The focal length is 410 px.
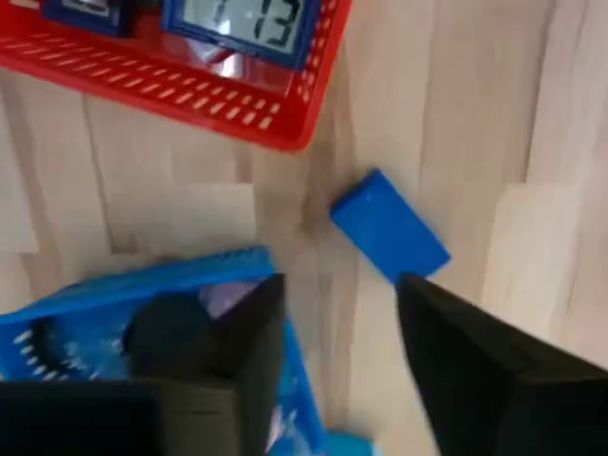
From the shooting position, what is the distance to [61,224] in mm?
245

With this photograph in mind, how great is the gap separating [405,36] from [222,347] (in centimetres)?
18.4

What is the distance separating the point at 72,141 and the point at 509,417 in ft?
0.793

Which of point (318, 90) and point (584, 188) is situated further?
point (584, 188)

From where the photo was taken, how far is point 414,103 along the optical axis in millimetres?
209

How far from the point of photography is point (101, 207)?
0.786ft

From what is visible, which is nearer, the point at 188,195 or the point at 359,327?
the point at 188,195

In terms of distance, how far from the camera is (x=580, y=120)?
0.681 ft

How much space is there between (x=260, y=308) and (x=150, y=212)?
17.6cm

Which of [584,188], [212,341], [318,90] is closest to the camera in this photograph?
[212,341]

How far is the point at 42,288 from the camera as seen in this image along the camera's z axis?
26.2cm

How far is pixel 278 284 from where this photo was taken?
9.8 cm

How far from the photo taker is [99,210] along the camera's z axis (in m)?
0.240

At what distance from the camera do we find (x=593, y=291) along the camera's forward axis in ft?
0.791

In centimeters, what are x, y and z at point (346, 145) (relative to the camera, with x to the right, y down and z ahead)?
(2.3, -4.4, 21.9)

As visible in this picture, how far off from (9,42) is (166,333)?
5.47 inches

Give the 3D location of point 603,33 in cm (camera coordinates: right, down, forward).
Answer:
(14.3, -9.3, 19.3)
